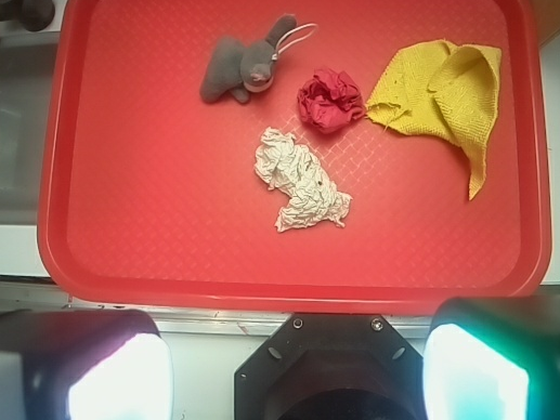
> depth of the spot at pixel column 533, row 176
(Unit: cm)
Roughly 27.6 cm
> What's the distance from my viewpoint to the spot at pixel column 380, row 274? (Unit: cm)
Roughly 28.5 cm
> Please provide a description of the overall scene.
The image presents a tray viewed from above, holding a small plush animal with a string loop, two crumpled wads and a piece of woven cloth. The items are grouped mainly towards the upper and central parts of the tray. Parts of a gripper, with brightly glowing areas, are visible along the lower edge of the image.
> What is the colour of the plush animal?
Grey.
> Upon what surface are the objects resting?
The objects are resting on a red plastic tray with a textured base.
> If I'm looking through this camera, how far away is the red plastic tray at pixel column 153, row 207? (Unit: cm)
Roughly 29.8 cm
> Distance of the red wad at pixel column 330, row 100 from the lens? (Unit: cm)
Roughly 26.8 cm
